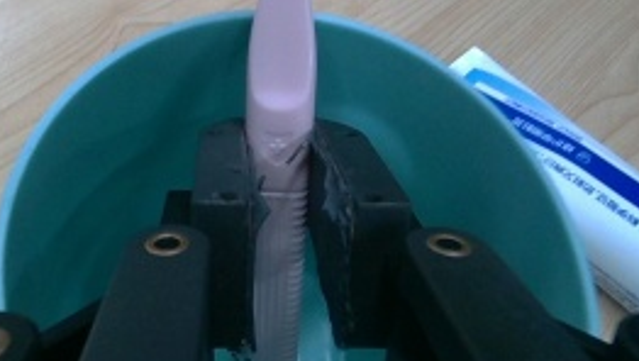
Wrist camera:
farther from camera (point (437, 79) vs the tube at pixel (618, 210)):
The tube at pixel (618, 210)
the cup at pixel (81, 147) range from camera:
0.099 m
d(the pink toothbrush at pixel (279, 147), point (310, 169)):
0.008 m
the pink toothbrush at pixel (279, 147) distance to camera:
0.099 m
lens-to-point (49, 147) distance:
0.089 m
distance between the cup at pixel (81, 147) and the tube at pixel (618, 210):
0.173 m
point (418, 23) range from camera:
0.247 m
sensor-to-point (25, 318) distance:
0.061 m
